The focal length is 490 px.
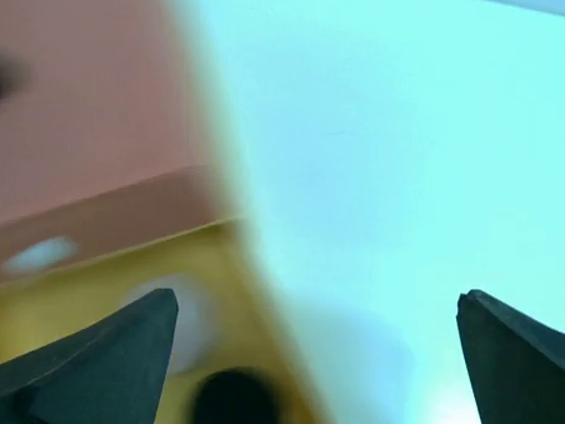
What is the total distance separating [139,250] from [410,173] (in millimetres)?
207

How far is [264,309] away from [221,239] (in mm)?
61

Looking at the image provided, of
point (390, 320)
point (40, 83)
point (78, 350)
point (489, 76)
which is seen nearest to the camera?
point (78, 350)

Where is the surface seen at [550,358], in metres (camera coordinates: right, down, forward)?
(0.049, 0.027, 0.085)

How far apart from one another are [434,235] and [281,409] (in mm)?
158

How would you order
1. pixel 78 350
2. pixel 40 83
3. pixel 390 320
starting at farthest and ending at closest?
1. pixel 390 320
2. pixel 40 83
3. pixel 78 350

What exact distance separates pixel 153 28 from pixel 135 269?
17.3 centimetres

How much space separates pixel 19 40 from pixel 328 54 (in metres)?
0.23

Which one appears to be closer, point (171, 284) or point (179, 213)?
point (179, 213)

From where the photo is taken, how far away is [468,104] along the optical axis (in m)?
0.37

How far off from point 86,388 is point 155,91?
183mm

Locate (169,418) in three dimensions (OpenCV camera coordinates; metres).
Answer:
(-0.074, 0.135, 0.323)

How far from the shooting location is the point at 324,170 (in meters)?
0.37

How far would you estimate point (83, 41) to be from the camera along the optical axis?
0.27 m

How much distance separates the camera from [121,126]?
245mm

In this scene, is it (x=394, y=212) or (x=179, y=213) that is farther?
(x=394, y=212)

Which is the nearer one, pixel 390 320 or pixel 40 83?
pixel 40 83

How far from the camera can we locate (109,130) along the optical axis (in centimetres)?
24.5

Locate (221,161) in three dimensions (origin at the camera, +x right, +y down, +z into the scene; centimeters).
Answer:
(-4.6, -3.8, 38.8)

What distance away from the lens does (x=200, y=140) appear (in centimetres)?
24.4

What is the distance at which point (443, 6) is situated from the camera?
40.4 cm

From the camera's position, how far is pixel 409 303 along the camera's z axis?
33.0 cm

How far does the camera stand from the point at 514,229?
33.5cm
